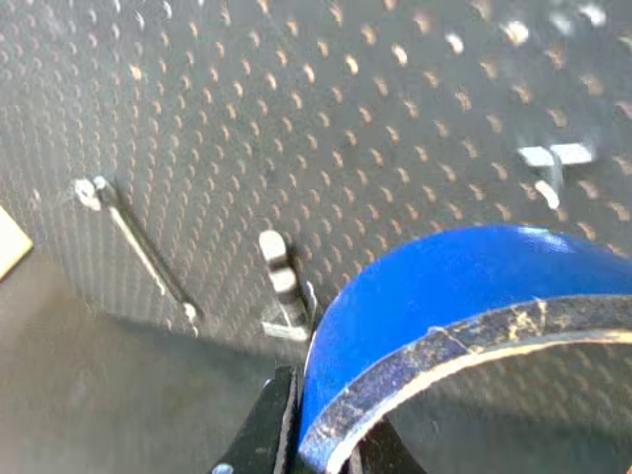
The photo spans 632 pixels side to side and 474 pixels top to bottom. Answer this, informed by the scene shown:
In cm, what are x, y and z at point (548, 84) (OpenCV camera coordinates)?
(10.2, -6.7, 18.8)

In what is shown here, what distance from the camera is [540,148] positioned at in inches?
8.09

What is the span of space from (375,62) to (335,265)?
0.156 meters

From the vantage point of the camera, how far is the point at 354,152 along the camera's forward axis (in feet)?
0.846

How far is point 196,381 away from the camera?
492 mm

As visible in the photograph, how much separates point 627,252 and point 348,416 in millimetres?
216

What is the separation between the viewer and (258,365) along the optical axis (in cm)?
47.4

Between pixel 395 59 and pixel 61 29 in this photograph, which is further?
pixel 61 29

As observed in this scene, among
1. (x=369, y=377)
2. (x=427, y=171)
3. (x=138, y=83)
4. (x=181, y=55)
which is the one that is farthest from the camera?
(x=138, y=83)

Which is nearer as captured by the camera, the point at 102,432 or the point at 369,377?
the point at 369,377

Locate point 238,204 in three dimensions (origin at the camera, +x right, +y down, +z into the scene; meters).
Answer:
(-0.060, -0.025, 0.339)

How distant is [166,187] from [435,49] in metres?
0.253

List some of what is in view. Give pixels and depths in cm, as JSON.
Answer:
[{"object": "empty hook", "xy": [554, 162], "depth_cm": 20.6}, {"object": "tape roll", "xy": [475, 296], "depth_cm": 6.1}]

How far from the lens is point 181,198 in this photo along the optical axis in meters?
0.369

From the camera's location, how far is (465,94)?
0.678 feet

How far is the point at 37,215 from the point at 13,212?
0.067 meters

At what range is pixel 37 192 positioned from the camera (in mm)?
497

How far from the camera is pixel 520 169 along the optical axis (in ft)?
0.710
